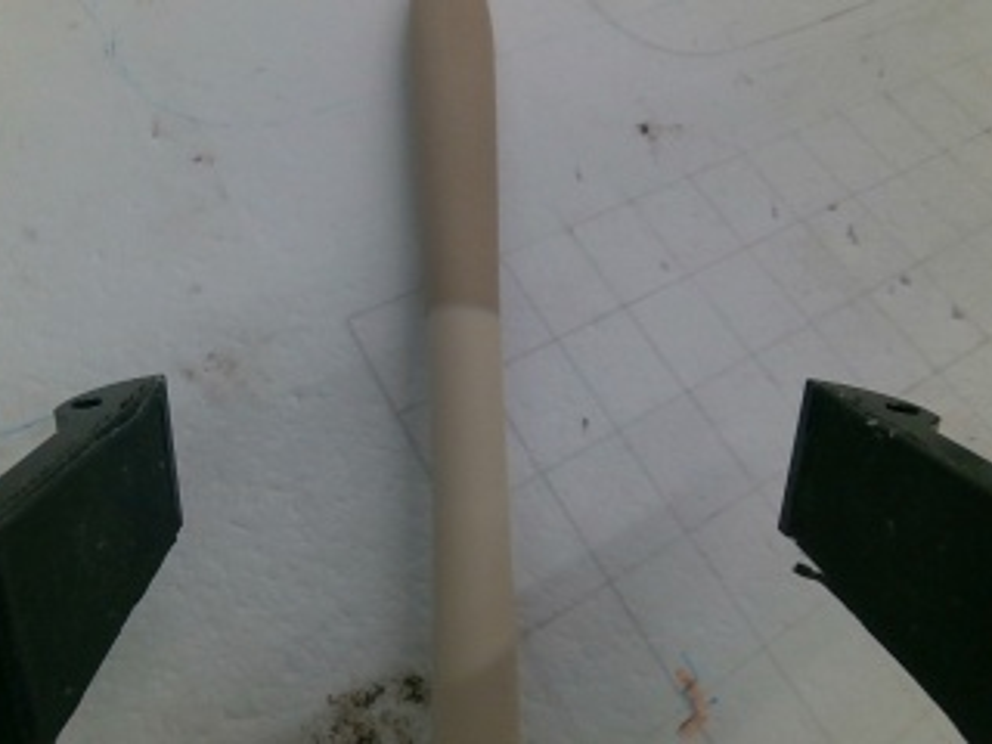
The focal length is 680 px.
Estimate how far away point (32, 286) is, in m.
0.138
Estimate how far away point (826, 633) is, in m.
0.126
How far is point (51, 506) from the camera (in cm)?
6.7
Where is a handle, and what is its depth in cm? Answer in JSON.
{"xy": [463, 373], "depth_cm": 13.9}
